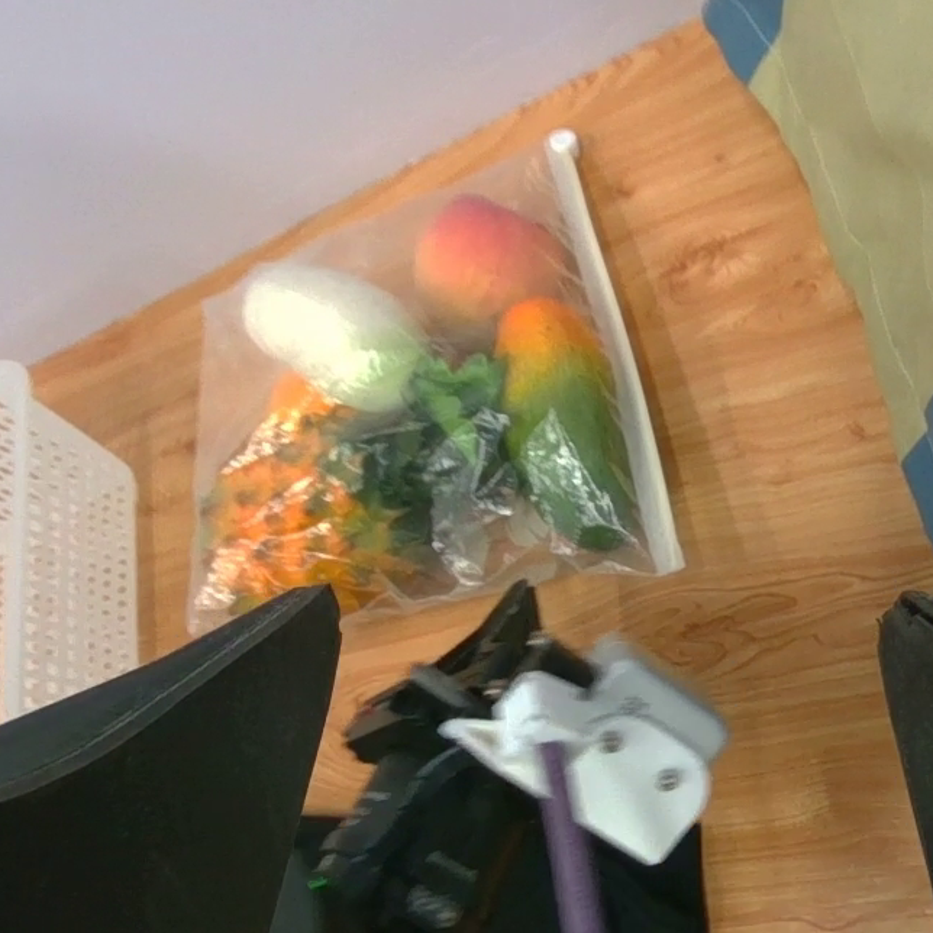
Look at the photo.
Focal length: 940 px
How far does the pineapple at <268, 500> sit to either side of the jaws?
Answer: left 6 in
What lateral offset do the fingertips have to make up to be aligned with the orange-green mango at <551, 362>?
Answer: left 1 in
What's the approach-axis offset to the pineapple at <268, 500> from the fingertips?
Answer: ~8 in
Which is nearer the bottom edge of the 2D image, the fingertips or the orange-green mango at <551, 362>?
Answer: the fingertips
